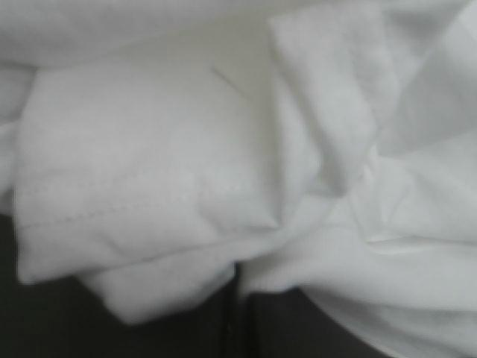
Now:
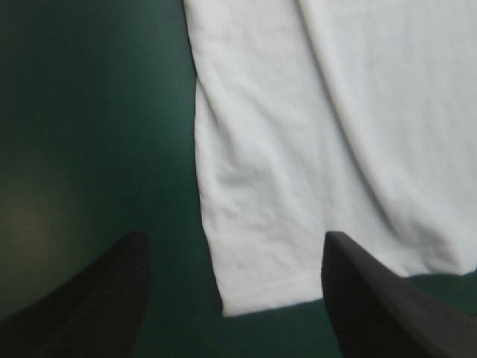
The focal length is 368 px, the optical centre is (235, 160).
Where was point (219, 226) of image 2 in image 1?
out of view
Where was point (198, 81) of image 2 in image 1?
out of view
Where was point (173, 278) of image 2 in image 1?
out of view
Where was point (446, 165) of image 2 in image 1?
out of view
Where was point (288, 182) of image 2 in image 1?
out of view
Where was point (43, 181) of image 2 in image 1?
out of view
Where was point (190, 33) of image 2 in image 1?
out of view
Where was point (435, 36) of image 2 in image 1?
out of view
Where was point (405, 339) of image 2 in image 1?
on the gripper
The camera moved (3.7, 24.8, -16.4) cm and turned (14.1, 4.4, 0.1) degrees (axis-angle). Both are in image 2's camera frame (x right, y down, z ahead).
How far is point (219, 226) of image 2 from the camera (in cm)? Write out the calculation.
Match in image 1: out of view, so can't triangulate
Depth by eye ≈ 26.2 cm
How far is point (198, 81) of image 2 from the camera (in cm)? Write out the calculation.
Match in image 1: out of view, so can't triangulate
Depth by eye ≈ 26.5 cm
